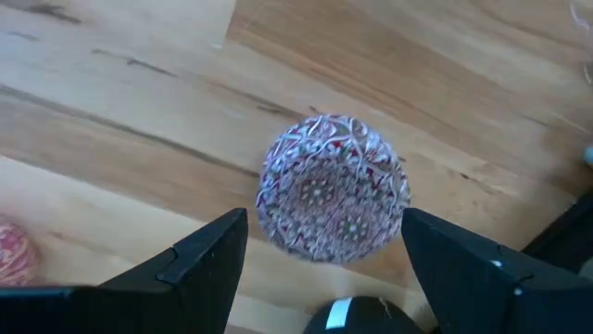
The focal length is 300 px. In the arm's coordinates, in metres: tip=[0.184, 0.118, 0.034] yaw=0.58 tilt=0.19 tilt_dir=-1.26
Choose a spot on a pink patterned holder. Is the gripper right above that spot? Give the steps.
Pink patterned holder: at (332, 202)
Spot straight below the gripper: (331, 212)
Gap right in the image ≈ -0.001 m
Gap up in the image ≈ 0.004 m
Image right, in the arm's axes = (cos(yaw), sin(yaw)) = (cos(0.58), sin(0.58)) = (0.836, 0.548)
Image up, in the arm's axes = (-sin(yaw), cos(yaw)) = (-0.548, 0.836)
Move = gap right * image right + gap up * image up = -0.001 * (0.836, 0.548) + 0.004 * (-0.548, 0.836) = (-0.003, 0.003) m
Target = tip + move = (0.184, 0.118) + (-0.003, 0.003) = (0.181, 0.121) m
Length of the move = sqrt((-0.003)^2 + 0.003^2) = 0.004 m
Lined up (within 0.02 m)? 0.004 < 0.02, so yes
